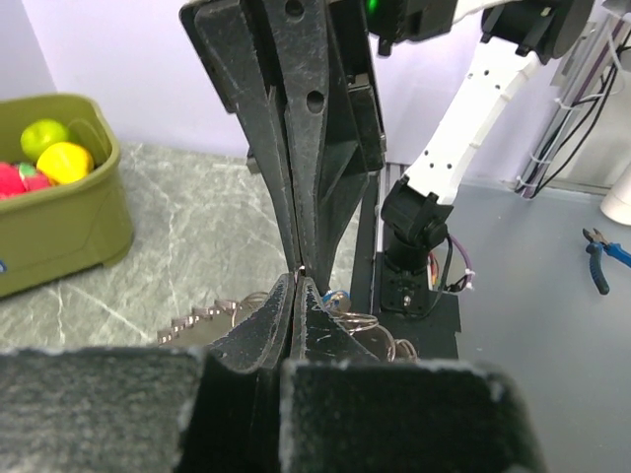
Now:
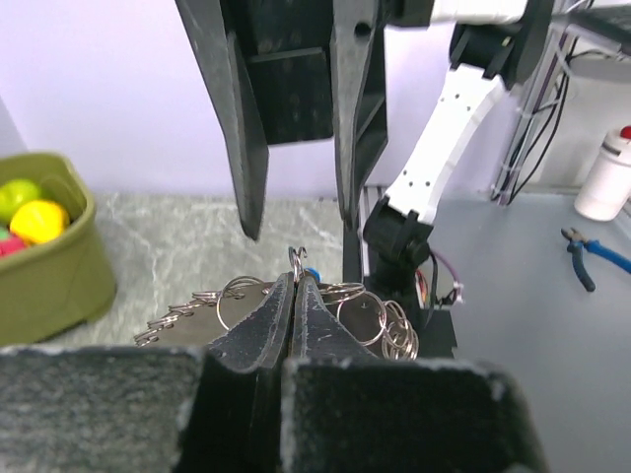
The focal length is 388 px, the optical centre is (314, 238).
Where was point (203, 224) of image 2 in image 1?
[223, 183]
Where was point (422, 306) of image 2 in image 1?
[431, 288]
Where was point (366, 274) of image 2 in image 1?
[379, 250]
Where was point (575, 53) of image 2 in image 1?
[627, 45]
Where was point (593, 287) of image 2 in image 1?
[607, 290]
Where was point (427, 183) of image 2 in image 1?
[448, 166]
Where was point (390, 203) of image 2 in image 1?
[410, 184]
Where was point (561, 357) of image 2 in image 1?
[564, 354]
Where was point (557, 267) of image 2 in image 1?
[573, 266]
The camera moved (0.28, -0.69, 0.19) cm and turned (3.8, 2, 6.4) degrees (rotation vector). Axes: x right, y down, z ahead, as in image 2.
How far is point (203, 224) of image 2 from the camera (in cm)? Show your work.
Match in image 1: (223, 183)
Lens distortion: small
Without the rotation = (223, 183) rotated by (-3.8, -2, -6.4) degrees = (205, 220)
Shift in y = 220 − 224 = -4 px, too small to triangulate
Depth by eye ≈ 73.9 cm
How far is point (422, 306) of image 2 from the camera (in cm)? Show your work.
Match in image 1: (431, 288)
Lens distortion: small
Without the rotation = (431, 288) rotated by (-3.8, -2, -6.4) degrees = (424, 301)
Shift in y = 301 − 306 = -5 px, too small to triangulate
Depth by eye ≈ 57.4 cm
